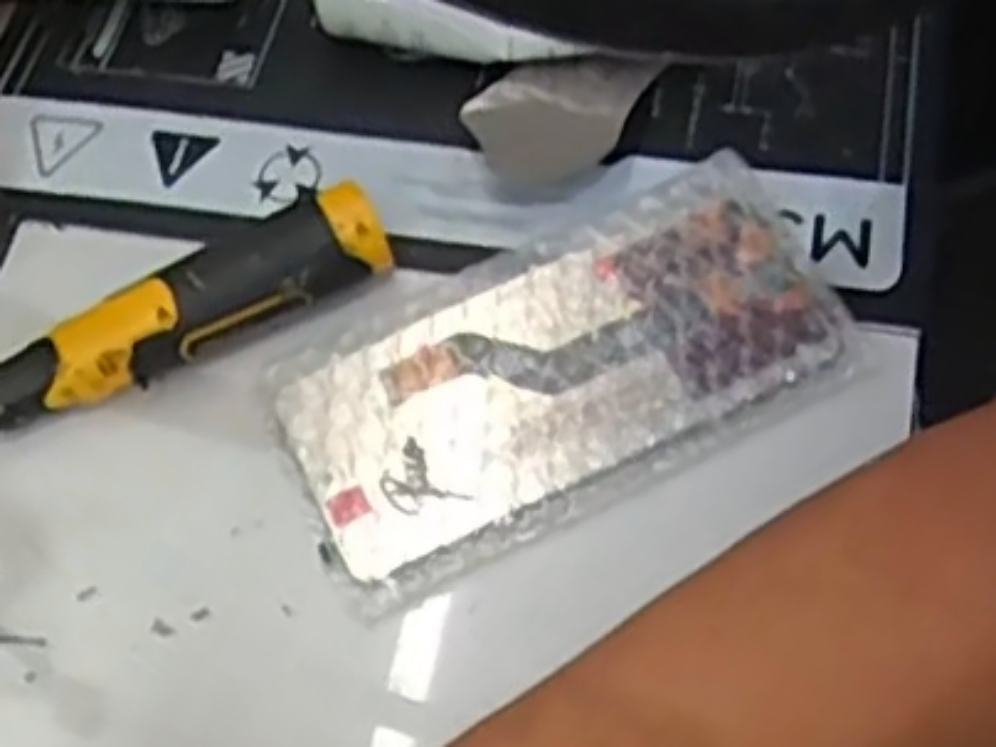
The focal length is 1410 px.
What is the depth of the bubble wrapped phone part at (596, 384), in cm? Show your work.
Edge pixels: (312, 502), (804, 252)
Actual span ≈ 17.3 cm
Span in the image = √((804 − 312)² + (502 − 252)²) = 552 px
Depth = focal length × actual span ÷ span in the image = 1410 × 17.3 ÷ 552 = 44.2 cm
